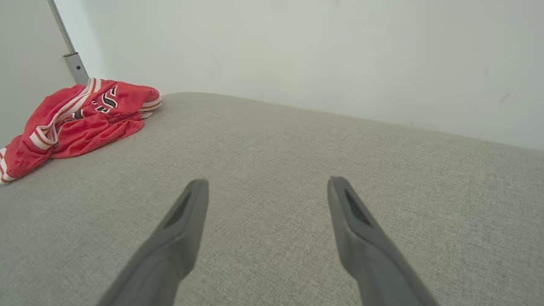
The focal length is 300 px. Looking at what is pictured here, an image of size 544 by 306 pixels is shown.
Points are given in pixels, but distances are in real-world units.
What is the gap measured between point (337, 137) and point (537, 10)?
1.008 ft

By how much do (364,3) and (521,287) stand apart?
46.0 centimetres

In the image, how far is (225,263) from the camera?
0.21 metres

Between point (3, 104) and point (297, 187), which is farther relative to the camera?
point (3, 104)

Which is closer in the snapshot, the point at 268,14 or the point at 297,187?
the point at 297,187

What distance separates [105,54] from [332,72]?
2.651 feet

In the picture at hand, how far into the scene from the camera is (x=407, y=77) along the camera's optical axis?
50.0 cm

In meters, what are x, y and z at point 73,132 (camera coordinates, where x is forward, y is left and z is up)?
(0.410, 0.269, 0.028)

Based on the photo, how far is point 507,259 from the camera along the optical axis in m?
0.18

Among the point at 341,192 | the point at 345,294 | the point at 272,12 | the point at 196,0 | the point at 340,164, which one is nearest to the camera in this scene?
the point at 341,192

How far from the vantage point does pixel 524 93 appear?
41.1 cm

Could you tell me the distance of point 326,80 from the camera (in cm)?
59.0

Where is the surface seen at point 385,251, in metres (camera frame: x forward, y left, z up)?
(0.075, -0.030, -0.026)

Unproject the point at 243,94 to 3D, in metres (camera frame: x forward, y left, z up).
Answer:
(0.733, 0.067, 0.141)

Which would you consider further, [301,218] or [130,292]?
[301,218]

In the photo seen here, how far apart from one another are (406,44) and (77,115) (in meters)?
0.51

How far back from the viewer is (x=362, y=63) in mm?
534

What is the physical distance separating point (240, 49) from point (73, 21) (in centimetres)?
71.5

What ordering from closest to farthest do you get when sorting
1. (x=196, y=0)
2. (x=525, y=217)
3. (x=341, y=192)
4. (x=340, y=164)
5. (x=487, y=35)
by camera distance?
(x=341, y=192), (x=525, y=217), (x=340, y=164), (x=487, y=35), (x=196, y=0)

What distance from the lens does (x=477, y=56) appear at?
42.9 centimetres

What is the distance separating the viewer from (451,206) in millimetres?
229

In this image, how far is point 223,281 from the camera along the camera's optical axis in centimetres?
19.9

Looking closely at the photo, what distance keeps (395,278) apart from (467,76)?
48.5 cm
